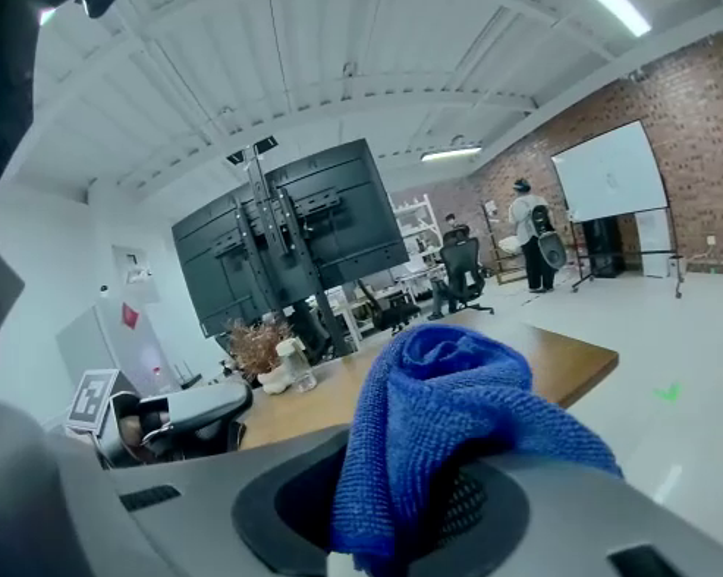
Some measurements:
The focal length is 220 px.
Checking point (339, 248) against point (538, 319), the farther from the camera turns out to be point (538, 319).
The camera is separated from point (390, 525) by 5.3cm.
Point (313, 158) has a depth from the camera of 107.2cm.
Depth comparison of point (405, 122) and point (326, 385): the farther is point (405, 122).
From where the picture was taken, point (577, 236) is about 222.9cm away.
